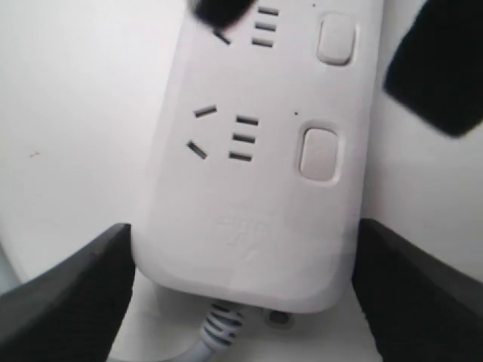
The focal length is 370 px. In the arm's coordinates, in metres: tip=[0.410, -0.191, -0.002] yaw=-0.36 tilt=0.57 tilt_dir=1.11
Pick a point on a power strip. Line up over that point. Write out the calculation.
Power strip: pixel (249, 215)
Where the gripper would land: (245, 263)
Offset right in the image ≈ -0.001 m
Offset up in the image ≈ 0.014 m
Image right, in the arm's axes = (cos(yaw), sin(yaw)) = (cos(-0.36), sin(-0.36)) = (0.936, -0.352)
Image up, in the arm's axes = (-sin(yaw), cos(yaw)) = (0.352, 0.936)
Move = offset right * image right + offset up * image up = -0.001 * (0.936, -0.352) + 0.014 * (0.352, 0.936) = (0.004, 0.013) m
Goal = tip + move = (0.410, -0.191) + (0.004, 0.013) = (0.414, -0.178) m
Length of the move = sqrt(0.004^2 + 0.013^2) = 0.014 m
Already lined up (within 0.02 m)? 0.014 < 0.02, so yes
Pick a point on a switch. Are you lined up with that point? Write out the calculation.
Switch: pixel (337, 30)
Where the gripper would land: (245, 263)
Offset right in the image ≈ 0.029 m
Offset up in the image ≈ 0.075 m
Image right, in the arm's axes = (cos(yaw), sin(yaw)) = (cos(-0.36), sin(-0.36)) = (0.936, -0.352)
Image up, in the arm's axes = (-sin(yaw), cos(yaw)) = (0.352, 0.936)
Move = offset right * image right + offset up * image up = 0.029 * (0.936, -0.352) + 0.075 * (0.352, 0.936) = (0.054, 0.060) m
Goal = tip + move = (0.410, -0.191) + (0.054, 0.060) = (0.464, -0.131) m
Length of the move = sqrt(0.054^2 + 0.060^2) = 0.081 m
Lined up (within 0.02 m)? 0.081 >= 0.02, so no
